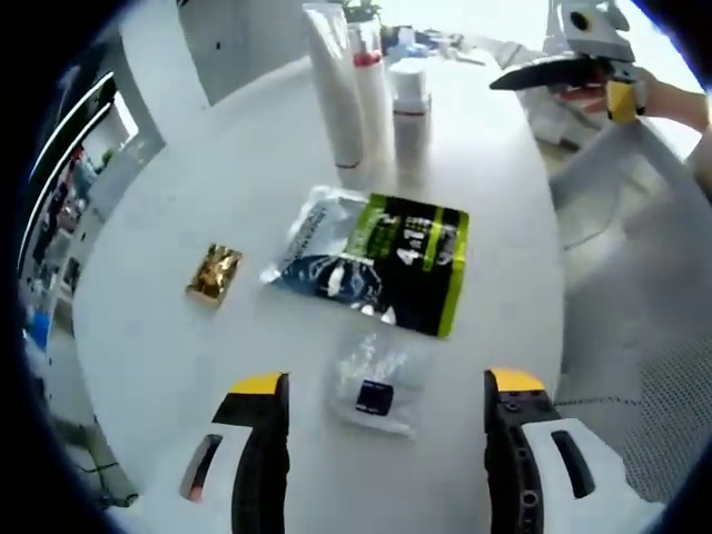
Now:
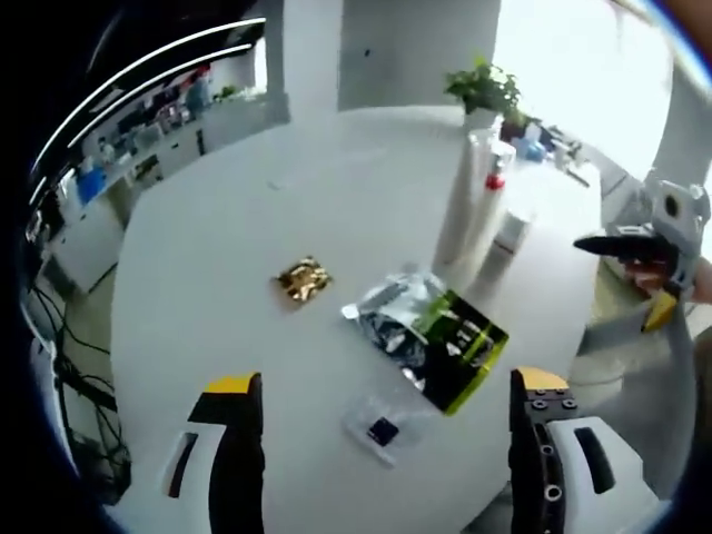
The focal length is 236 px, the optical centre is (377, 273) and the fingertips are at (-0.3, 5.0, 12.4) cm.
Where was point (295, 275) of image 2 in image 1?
[204, 272]
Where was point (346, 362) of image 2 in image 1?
[294, 331]
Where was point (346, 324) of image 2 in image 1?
[271, 289]
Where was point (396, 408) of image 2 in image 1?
[376, 361]
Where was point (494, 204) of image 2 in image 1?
[376, 81]
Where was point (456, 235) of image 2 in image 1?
[346, 126]
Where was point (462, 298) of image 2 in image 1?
[390, 196]
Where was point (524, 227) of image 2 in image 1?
[420, 80]
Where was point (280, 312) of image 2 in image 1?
[204, 315]
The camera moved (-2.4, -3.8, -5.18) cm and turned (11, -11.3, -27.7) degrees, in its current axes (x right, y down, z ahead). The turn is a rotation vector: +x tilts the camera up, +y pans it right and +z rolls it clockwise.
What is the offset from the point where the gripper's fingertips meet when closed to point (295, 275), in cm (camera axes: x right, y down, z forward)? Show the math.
Match in image 1: (204, 272)
Lens distortion: too large to triangulate
Depth ~ 28.8 cm
Right of the camera ~ -10.5 cm
Down from the camera ~ 0.3 cm
Offset = (right, down, depth) - fingertips = (-10.5, 0.3, 28.8) - (-0.3, 5.0, 12.4) = (-10.2, -4.7, 16.4) cm
Between the fingers? no
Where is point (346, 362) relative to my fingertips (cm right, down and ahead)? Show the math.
Match in image 1: (294, 331)
Lens distortion: too large to triangulate
Depth ~ 22.1 cm
Right of the camera ~ -3.1 cm
Down from the camera ~ 8.8 cm
Offset = (right, down, depth) - fingertips = (-3.1, 8.8, 22.1) - (-0.3, 5.0, 12.4) = (-2.8, 3.8, 9.7) cm
Between the fingers? no
